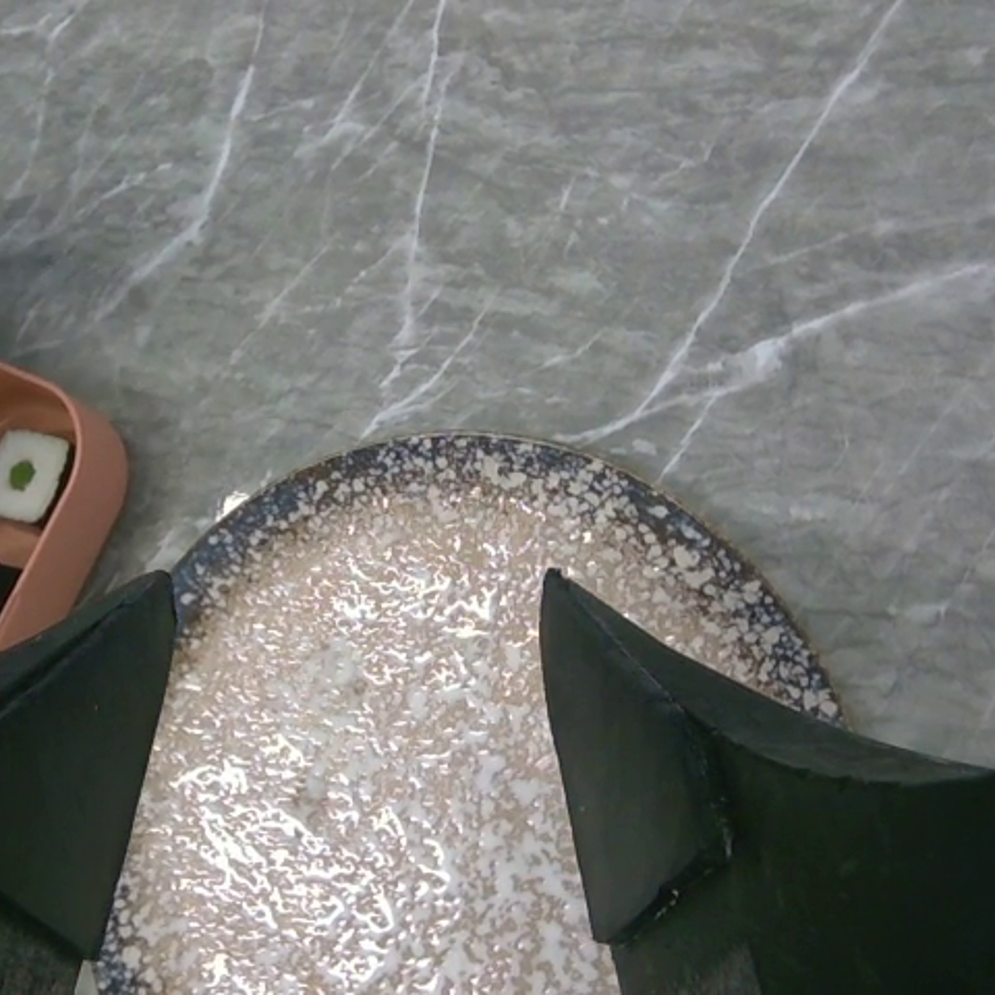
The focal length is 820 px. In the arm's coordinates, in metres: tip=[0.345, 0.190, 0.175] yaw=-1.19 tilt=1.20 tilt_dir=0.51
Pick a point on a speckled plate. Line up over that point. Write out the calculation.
Speckled plate: pixel (353, 828)
Going straight down, the gripper lands at: (503, 669)
Gap right in the image ≈ -0.056 m
Gap up in the image ≈ -0.055 m
Image right, in the arm's axes = (cos(yaw), sin(yaw)) = (cos(-1.19), sin(-1.19)) = (0.372, -0.928)
Image up, in the arm's axes = (-sin(yaw), cos(yaw)) = (0.928, 0.372)
Move = gap right × image right + gap up × image up = -0.056 × (0.372, -0.928) + (-0.055) × (0.928, 0.372) = (-0.072, 0.032) m
New position = tip + move = (0.345, 0.190) + (-0.072, 0.032) = (0.273, 0.222) m
Distance to move = √((-0.072)² + 0.032²) = 0.079 m
Lined up before moving (within 0.02 m)? 0.079 ≥ 0.02, so no
